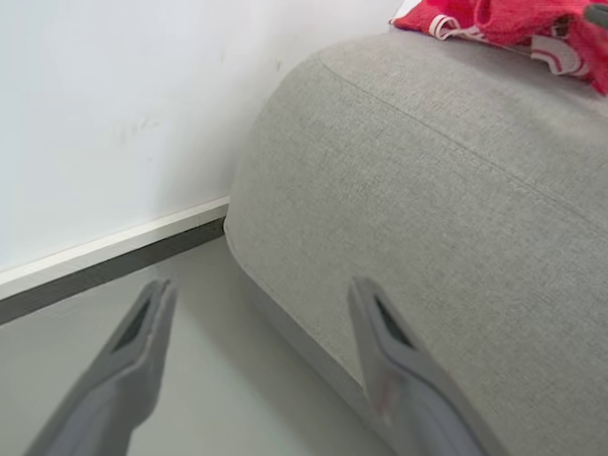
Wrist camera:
[request] Depth to pixel (490, 245), please. Answer in cm.
[reply] 29.9
[request] Need the closer of pixel (267, 109) and pixel (537, 147) to the camera.
[reply] pixel (537, 147)
[request] Can you tell how far pixel (199, 30) is from the camera (cm)?
[reply] 44.2
[request] Assess if pixel (14, 206) is at a larger distance from the camera than pixel (80, 261).
[reply] No.
[request] From where this photo was taken, how far away is pixel (5, 294) (cm)?
[reply] 42.4
[request] how far is pixel (490, 245) from pixel (537, 147) in real life
Answer in cm.
[reply] 7.7
